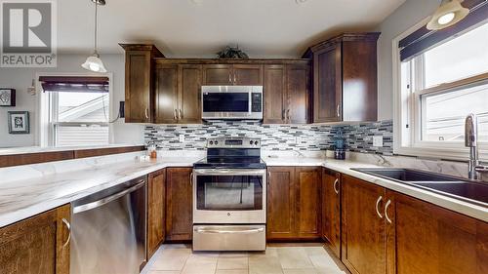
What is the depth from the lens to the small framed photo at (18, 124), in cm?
281.6
